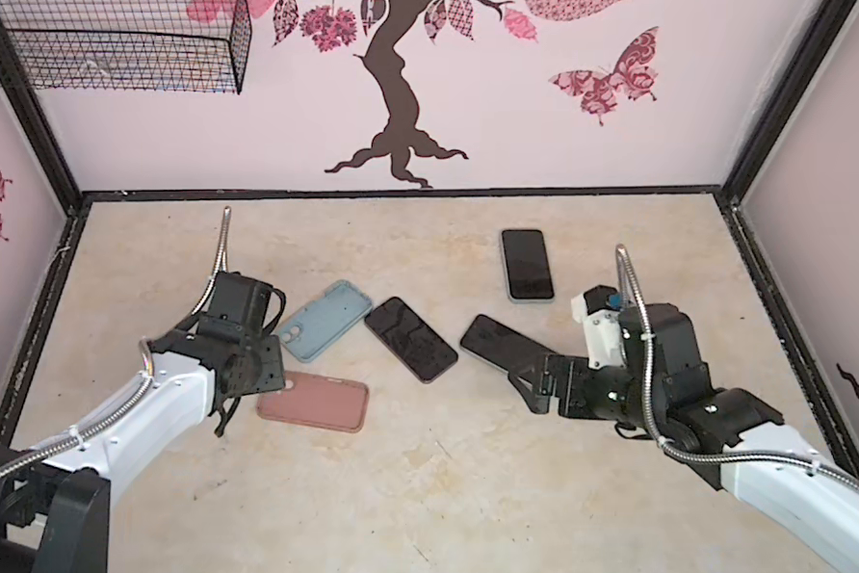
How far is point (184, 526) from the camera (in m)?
0.89
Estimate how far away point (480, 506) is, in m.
0.89
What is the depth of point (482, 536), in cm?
86.4
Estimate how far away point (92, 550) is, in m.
0.47
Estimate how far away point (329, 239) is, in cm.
117.2
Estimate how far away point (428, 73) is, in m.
1.12
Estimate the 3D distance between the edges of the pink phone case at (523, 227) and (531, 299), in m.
0.14
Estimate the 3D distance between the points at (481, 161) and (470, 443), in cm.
52.3
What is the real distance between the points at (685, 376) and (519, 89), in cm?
62.6
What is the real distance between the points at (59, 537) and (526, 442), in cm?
64.6
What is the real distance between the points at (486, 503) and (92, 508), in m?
0.56
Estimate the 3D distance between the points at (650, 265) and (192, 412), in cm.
81.9
